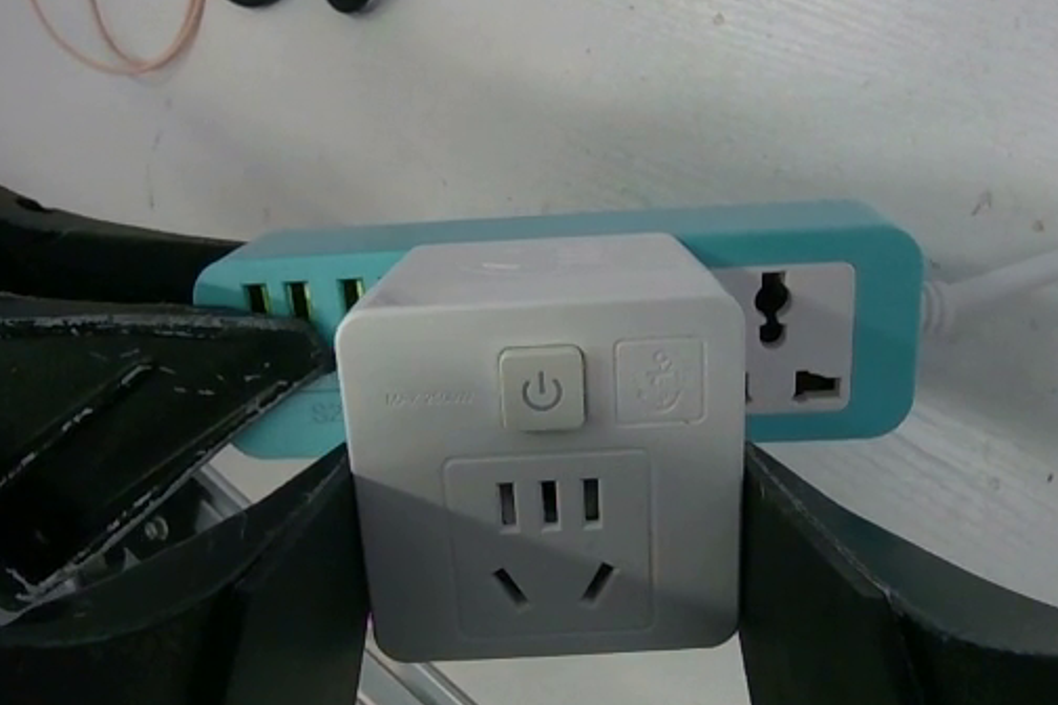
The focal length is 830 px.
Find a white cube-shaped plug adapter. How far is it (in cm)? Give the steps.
Pixel: (542, 393)
Edge pixels: (350, 457), (742, 437)
Size in pixels = √((742 − 350)² + (457 − 437)²) = 393 px
True size ≈ 5.7 cm
Depth = focal length × true size ÷ size in pixels = 830 × 5.7 ÷ 393 = 12.0 cm
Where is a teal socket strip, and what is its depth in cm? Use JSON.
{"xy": [777, 252], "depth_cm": 16.9}
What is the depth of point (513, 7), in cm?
29.5
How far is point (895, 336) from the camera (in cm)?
17.2
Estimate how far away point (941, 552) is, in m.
0.242
